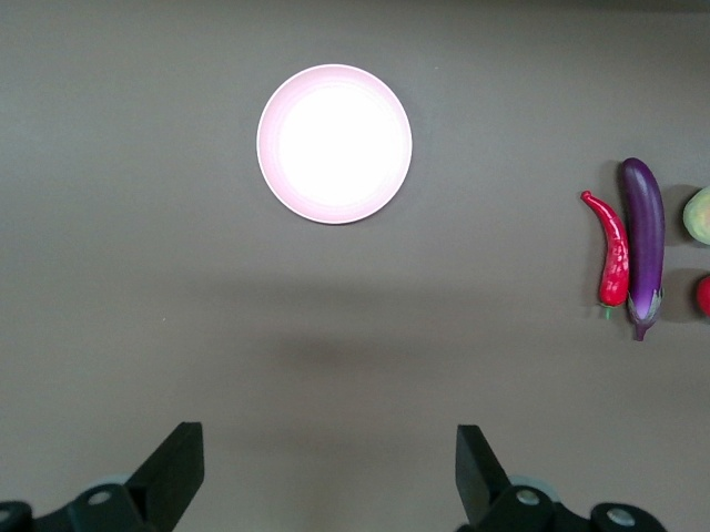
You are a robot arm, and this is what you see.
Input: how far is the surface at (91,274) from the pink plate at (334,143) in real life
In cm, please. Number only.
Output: 38.3
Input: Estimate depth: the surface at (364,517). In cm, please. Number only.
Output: 65.2
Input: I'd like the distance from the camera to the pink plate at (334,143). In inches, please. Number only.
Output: 22.1
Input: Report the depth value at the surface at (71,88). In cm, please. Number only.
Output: 55.8
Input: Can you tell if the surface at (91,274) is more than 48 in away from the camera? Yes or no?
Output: No
